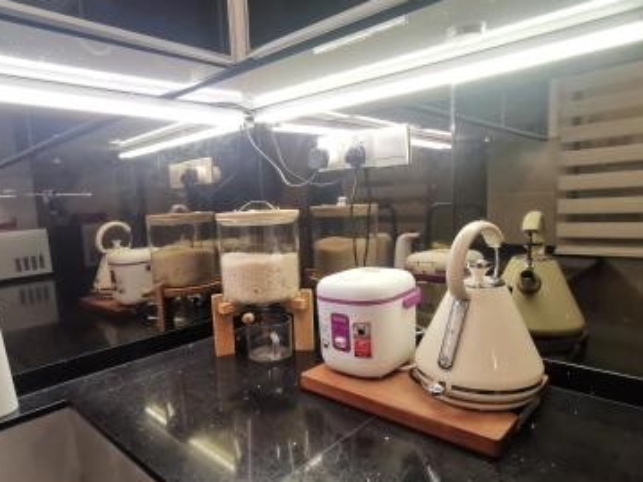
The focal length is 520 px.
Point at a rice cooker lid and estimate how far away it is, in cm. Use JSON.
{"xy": [366, 285], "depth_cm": 90.0}
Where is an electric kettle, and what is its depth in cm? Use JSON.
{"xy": [479, 335], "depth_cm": 79.6}
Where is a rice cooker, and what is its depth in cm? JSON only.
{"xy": [368, 319], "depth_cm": 90.8}
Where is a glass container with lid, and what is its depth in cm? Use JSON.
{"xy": [258, 255], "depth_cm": 112.3}
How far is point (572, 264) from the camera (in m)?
1.000
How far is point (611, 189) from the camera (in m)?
0.954
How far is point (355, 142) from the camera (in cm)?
122.0
